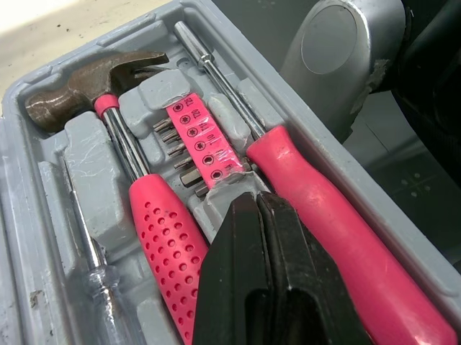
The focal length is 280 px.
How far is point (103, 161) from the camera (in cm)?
11.8
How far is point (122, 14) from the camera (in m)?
0.20
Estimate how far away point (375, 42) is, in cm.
20.4
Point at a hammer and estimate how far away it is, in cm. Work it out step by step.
Pixel: (116, 73)
Edges: (33, 120), (151, 51)
Size in pixels = sqrt((151 - 33)^2 + (120 - 51)^2) = 137 px
Physical size ≈ 6.7 cm
Depth = focal length * physical size / size in pixels = 280 * 6.7 / 137 = 13.7 cm
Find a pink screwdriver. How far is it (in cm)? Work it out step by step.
Pixel: (173, 244)
Edges: (135, 224), (183, 204)
Size in pixels = sqrt((183 - 135)^2 + (224 - 204)^2) = 52 px
Physical size ≈ 1.9 cm
Depth = focal length * physical size / size in pixels = 280 * 1.9 / 52 = 10.2 cm
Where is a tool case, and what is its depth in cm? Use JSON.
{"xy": [44, 301], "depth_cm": 9.4}
